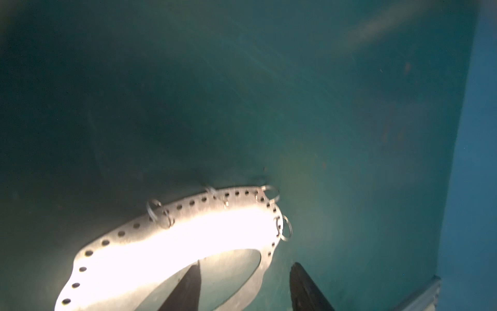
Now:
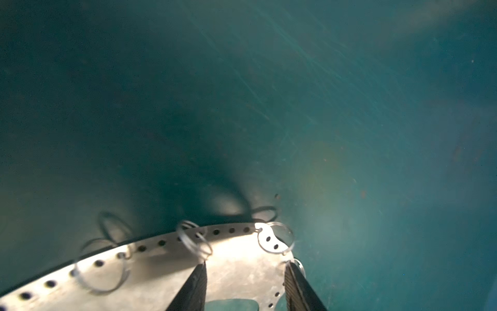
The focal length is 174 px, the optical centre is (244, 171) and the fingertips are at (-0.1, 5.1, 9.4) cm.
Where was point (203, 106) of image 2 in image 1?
[213, 108]
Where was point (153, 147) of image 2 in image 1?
[184, 136]
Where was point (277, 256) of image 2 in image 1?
[270, 211]
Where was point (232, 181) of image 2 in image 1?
[234, 158]
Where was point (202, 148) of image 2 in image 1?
[213, 136]
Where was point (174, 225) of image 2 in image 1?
[203, 189]
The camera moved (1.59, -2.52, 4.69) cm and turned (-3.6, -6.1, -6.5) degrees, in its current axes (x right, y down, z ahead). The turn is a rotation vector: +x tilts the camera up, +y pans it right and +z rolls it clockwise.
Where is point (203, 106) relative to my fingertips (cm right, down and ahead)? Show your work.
Same point in image 1: (213, 108)
Lens distortion: small
Without the rotation = (213, 108) rotated by (3.6, 6.1, 6.5) degrees = (239, 94)
Shift in x = 239 - 203 = 36 px
Pixels from centre = 239 - 244 = -5 px
Depth = (focal length * move right - pixels from centre * move ahead) / shift = (174 * 1.59 - (-5) * 4.69) / 36 = (276.66 - (-23.45)) / 36 = 300.11 / 36 = 8.3 cm
Right of the camera ≈ -2.0 cm
Down from the camera ≈ -2.9 cm
From the fingertips = (right, down, depth) - fingertips = (-2.0, -2.9, 8.3) - (-0.1, 5.1, 9.4) = (-1.9, -8.0, -1.1) cm
Between the fingers? no
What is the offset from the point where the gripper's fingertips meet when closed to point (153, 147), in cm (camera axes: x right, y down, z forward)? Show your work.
Same point in image 1: (184, 136)
Lens distortion: small
Without the rotation = (184, 136) rotated by (3.6, 6.1, 6.5) degrees = (208, 120)
Shift in x = 208 - 153 = 55 px
Pixels from centre = 208 - 244 = -36 px
Depth = (focal length * move right - pixels from centre * move ahead) / shift = (174 * 1.59 - (-36) * 4.69) / 55 = (276.66 - (-168.84)) / 55 = 445.5 / 55 = 8.1 cm
Right of the camera = (x - centre x) * depth / focal length = (153 - 244) * 8.1 / 174 = -4.2 cm
Down from the camera = (y - centre y) * depth / focal length = (147 - 171) * 8.1 / 174 = -1.1 cm
From the fingertips = (right, down, depth) - fingertips = (-4.2, -1.1, 8.1) - (-0.1, 5.1, 9.4) = (-4.1, -6.2, -1.3) cm
Between the fingers? no
